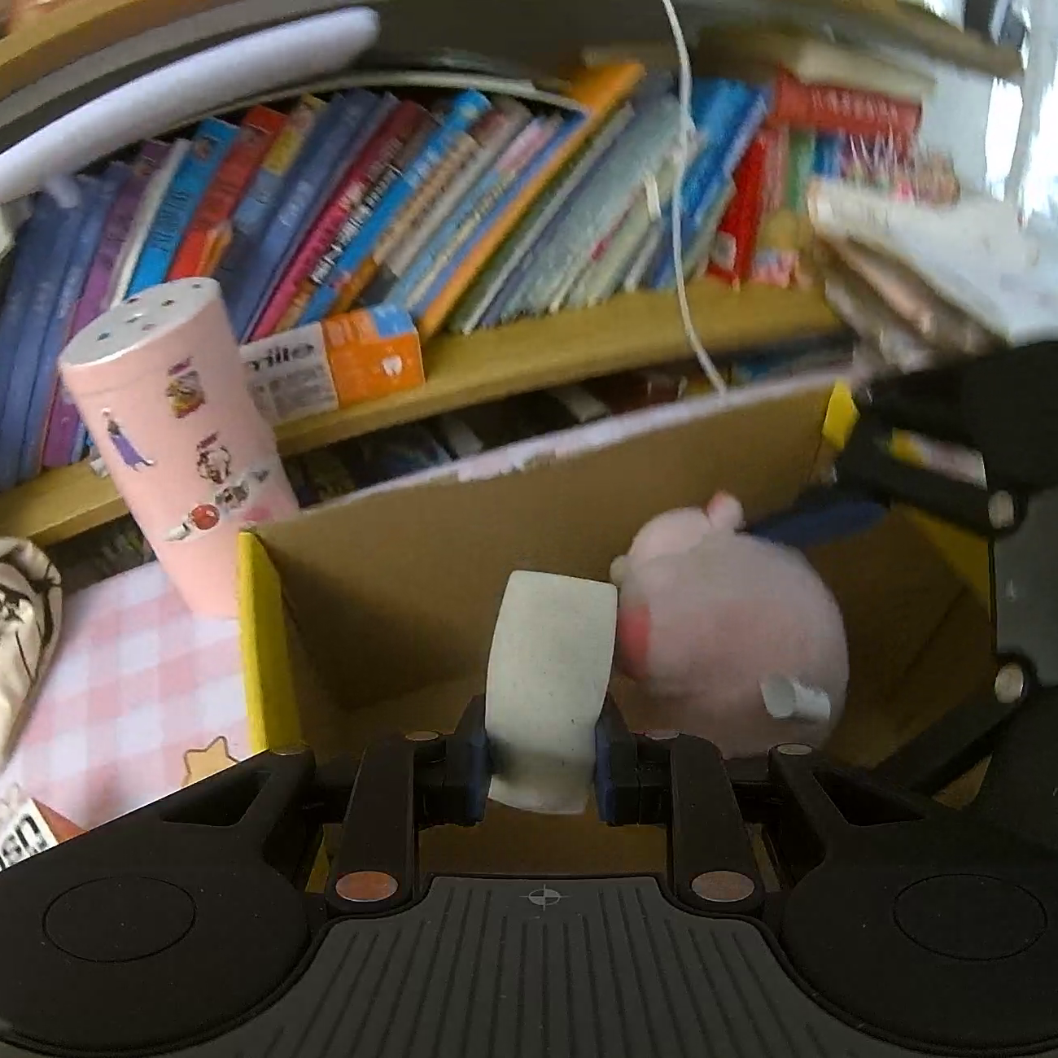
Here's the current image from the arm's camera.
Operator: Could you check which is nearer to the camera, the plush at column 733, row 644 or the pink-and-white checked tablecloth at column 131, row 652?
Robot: plush
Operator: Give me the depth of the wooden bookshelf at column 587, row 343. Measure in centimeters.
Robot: 40.1
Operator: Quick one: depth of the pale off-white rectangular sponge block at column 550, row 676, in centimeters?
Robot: 13.5
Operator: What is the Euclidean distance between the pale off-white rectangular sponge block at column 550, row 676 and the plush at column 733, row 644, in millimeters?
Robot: 53
